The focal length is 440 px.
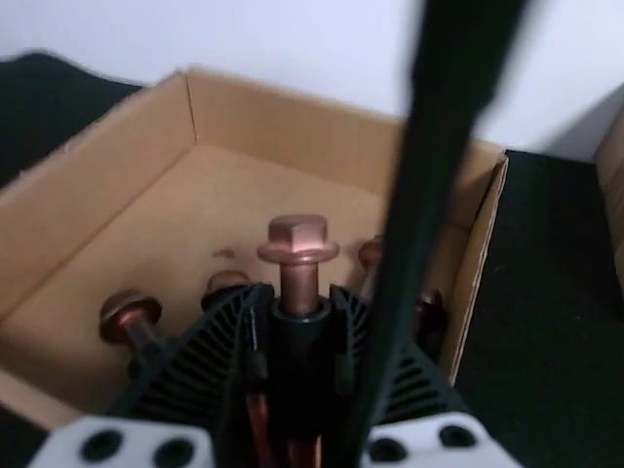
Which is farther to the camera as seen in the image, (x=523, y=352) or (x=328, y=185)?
(x=328, y=185)

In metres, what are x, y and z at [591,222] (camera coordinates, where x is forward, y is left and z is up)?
(0.203, -0.123, 0.005)

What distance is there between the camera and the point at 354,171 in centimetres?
21.0

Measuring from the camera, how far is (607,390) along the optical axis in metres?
0.148

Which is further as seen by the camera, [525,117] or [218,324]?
[525,117]

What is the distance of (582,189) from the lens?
218 mm

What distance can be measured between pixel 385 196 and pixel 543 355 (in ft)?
0.312

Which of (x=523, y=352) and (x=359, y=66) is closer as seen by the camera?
(x=523, y=352)

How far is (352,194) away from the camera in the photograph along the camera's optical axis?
214 mm

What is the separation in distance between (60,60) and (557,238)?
0.318m

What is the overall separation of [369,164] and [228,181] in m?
0.071

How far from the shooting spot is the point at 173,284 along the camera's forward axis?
0.178m

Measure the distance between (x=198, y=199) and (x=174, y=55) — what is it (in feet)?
0.370

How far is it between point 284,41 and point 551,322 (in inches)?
7.62

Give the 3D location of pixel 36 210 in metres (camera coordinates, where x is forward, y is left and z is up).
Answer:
(0.161, 0.105, 0.009)

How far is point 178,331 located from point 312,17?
0.563 ft

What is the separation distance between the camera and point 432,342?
15.2 centimetres

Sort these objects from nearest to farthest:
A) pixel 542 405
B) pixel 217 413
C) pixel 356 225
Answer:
pixel 217 413 < pixel 542 405 < pixel 356 225

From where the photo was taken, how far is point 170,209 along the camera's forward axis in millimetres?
207

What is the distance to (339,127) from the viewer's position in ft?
0.658

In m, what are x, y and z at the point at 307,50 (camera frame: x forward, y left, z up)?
(0.245, 0.009, 0.102)

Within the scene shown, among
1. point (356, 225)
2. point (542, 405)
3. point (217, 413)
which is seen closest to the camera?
point (217, 413)

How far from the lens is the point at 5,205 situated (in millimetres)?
149
